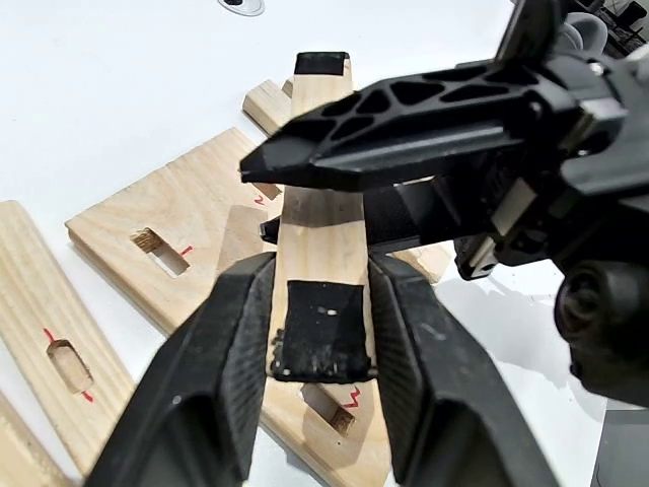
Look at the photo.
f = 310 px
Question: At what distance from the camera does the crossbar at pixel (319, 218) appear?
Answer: About 10.2cm.

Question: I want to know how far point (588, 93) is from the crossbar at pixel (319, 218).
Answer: About 8.5cm.

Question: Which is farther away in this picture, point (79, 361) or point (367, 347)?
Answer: Point (79, 361).

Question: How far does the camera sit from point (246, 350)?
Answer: About 6.7cm.

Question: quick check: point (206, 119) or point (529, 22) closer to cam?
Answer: Point (529, 22).

